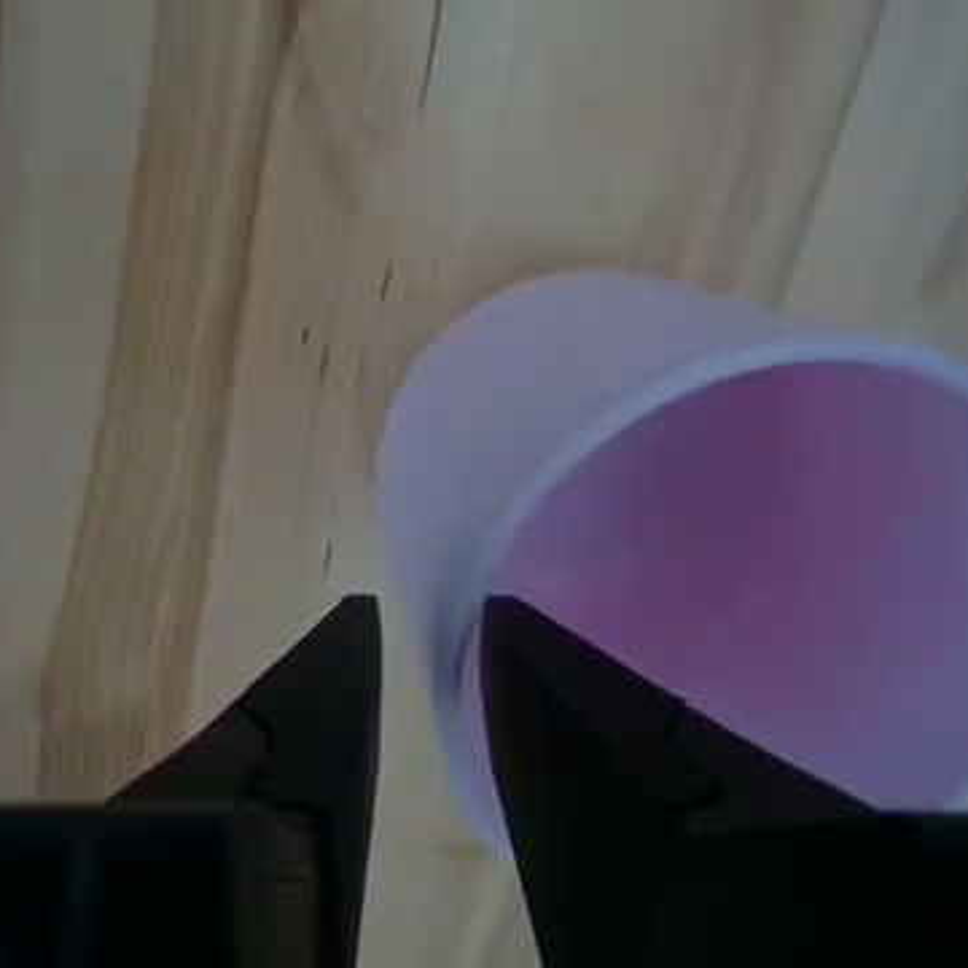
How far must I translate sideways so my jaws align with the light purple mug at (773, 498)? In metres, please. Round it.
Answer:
right by 0.06m
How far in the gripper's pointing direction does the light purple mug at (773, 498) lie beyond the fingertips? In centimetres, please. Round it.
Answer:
approx. 4cm
